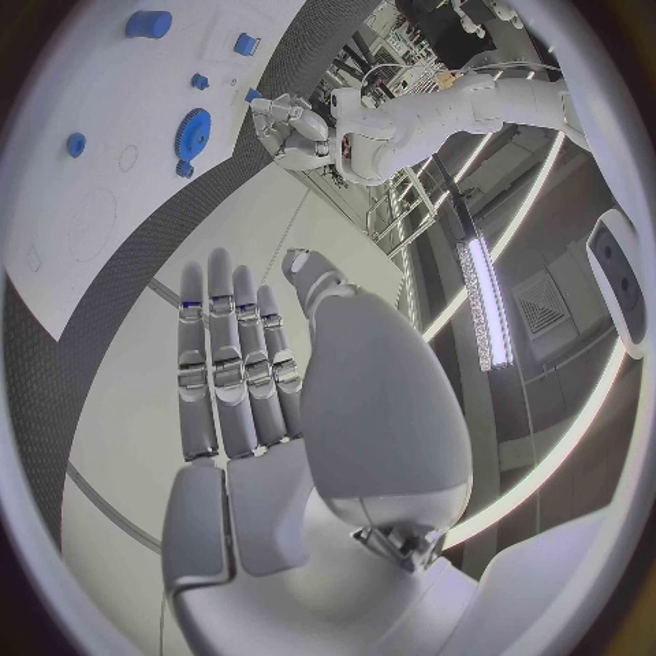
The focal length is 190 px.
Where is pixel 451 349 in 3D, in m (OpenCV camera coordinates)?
(1.583, 0.208, 1.928)

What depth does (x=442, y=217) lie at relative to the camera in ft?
7.447

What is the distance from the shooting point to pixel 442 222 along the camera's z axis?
2.262m

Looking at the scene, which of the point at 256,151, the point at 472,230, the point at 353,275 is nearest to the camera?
the point at 256,151

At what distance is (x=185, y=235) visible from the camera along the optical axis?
1.034ft

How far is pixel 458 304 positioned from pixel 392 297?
0.687 metres

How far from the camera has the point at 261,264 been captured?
106.0 cm

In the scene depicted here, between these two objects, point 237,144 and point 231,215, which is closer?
point 237,144

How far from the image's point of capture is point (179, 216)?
10.03 inches

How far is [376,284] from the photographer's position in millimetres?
1231

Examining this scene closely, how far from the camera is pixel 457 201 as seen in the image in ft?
1.747

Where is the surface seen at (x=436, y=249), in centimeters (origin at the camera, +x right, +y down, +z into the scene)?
(166.8, -91.3, 229.6)

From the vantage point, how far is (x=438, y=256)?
2256 millimetres

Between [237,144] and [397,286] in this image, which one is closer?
[237,144]

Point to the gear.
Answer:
(193, 133)

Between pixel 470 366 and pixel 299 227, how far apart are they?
2.086 meters

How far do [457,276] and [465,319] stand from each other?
1.472 ft

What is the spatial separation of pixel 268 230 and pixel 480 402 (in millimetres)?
2347
